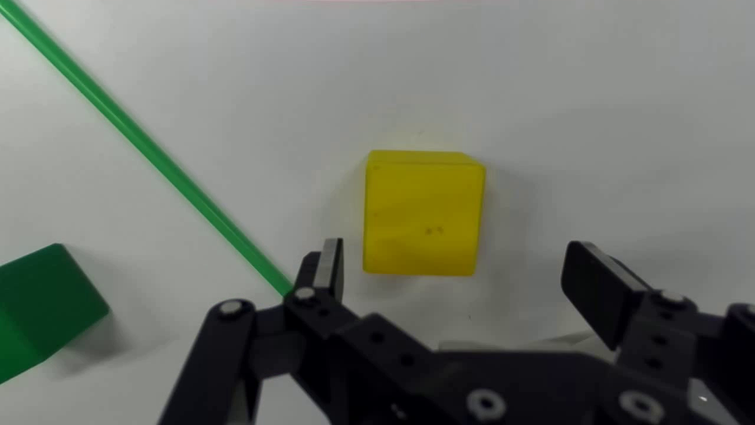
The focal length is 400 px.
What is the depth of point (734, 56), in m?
0.197
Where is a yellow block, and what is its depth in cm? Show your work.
Position in the image: (426, 185)
Opposite edges: (364, 210), (480, 215)
Span in pixels = √((480 - 364)² + (215 - 210)²) = 116 px
Physical span ≈ 4.9 cm
Distance = focal length · physical span / span in pixels = 400 · 4.9 / 116 = 16.9 cm
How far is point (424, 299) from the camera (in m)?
0.233
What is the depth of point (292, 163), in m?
0.216
